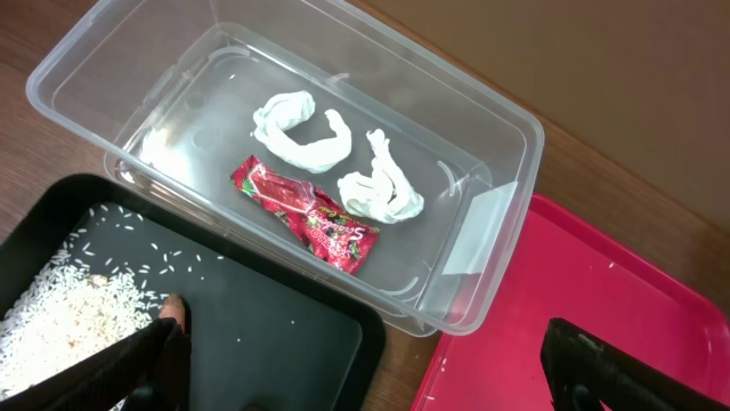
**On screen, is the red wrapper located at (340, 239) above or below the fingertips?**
above

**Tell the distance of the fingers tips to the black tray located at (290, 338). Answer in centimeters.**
23.3

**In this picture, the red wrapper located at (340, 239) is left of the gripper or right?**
left

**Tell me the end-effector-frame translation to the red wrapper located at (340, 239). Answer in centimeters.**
left 2.1 / down 9.5 / forward 20.6

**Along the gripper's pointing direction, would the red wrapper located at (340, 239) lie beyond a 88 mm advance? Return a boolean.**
true

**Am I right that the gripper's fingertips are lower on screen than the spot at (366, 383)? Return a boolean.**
false

